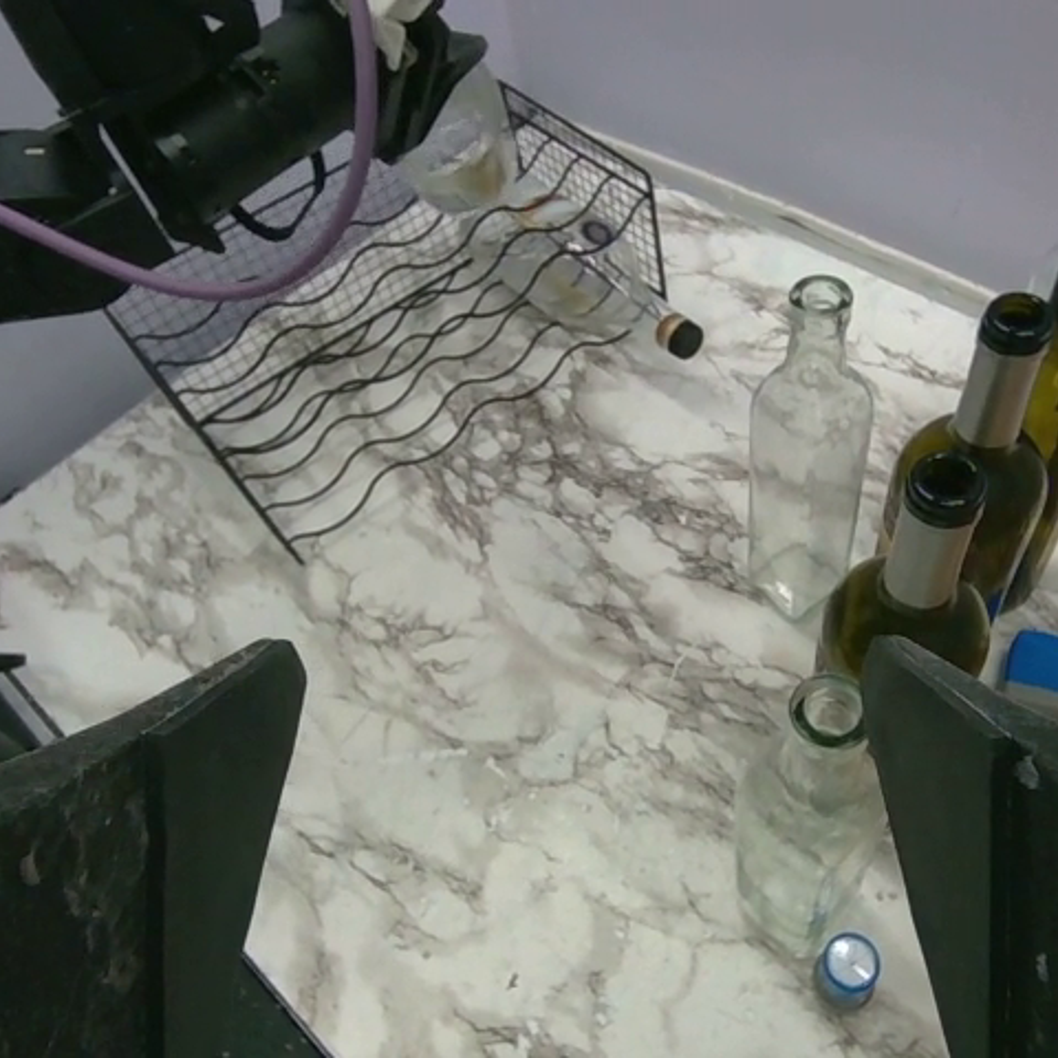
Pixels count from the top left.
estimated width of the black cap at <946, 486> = 3 centimeters
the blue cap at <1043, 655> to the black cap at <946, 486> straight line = 29 centimeters
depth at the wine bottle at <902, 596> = 39 centimeters
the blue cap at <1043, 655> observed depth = 59 centimeters
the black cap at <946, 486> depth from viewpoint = 35 centimeters
